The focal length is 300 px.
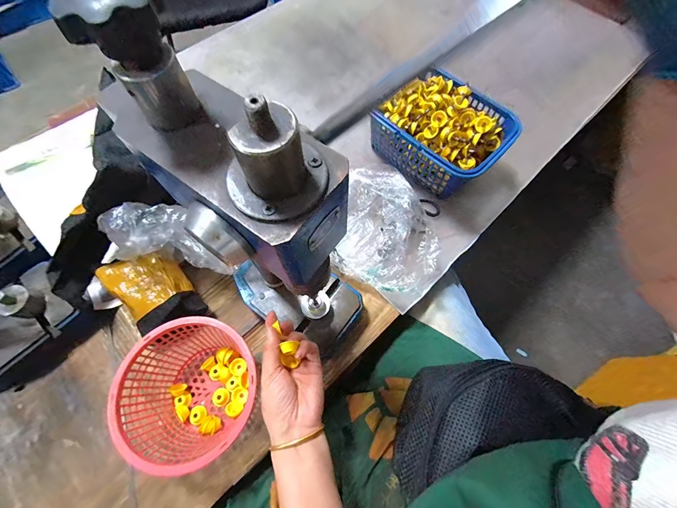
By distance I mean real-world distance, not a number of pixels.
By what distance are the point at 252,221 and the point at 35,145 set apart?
2.484 feet

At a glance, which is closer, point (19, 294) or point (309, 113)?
point (19, 294)

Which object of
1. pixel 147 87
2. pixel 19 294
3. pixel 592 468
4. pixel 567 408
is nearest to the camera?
pixel 147 87

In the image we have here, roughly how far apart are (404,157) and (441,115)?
9.0cm

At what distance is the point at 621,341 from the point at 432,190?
944mm

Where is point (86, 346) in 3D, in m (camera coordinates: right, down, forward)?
(-0.402, 0.147, 0.483)

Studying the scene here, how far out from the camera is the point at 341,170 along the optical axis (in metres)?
0.171

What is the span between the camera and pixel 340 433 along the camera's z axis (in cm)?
44.8

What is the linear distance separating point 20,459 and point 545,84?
1.081m

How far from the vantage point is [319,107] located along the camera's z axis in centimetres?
67.1

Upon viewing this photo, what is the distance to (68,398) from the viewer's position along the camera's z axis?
462 millimetres

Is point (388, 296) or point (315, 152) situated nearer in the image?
point (315, 152)

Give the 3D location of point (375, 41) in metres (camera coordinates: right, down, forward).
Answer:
(0.096, -0.545, 0.776)

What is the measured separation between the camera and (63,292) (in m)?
0.444

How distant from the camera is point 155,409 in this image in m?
0.416

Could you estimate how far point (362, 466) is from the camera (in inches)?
15.21

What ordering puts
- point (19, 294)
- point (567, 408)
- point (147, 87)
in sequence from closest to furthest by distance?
point (147, 87), point (567, 408), point (19, 294)

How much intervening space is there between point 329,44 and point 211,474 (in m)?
0.892

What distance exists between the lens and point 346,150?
62.2 cm

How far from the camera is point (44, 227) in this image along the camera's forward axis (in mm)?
516

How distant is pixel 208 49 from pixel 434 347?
82.9 cm

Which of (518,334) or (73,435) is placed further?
(518,334)

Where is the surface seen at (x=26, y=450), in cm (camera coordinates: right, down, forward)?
(-44.4, 28.1, 43.2)
